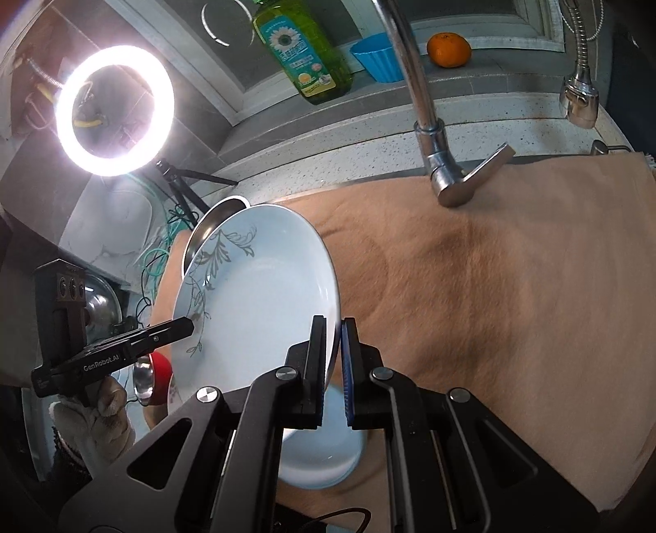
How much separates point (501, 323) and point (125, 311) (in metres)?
0.975

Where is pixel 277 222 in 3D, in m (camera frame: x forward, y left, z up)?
(0.176, 0.036, 0.027)

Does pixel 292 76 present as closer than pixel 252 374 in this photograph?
No

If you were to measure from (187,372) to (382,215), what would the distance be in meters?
0.266

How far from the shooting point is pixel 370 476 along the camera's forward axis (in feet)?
0.588

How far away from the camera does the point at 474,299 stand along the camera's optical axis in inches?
8.17

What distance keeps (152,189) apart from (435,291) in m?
0.824

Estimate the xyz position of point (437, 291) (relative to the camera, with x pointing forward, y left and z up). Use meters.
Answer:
(0.229, -0.106, -0.030)

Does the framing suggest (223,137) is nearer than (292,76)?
No

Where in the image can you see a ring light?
[115,110]

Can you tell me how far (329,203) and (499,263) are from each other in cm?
22.7

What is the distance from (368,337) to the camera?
0.800 ft

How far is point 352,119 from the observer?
1.260ft

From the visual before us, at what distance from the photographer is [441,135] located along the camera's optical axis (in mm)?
227

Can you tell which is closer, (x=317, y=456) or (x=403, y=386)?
(x=403, y=386)

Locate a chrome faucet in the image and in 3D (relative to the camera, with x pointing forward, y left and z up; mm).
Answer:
[426, 123], at (221, -102, 142)

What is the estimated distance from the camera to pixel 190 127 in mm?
431

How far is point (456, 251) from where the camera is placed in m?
0.234

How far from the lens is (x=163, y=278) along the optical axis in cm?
48.2
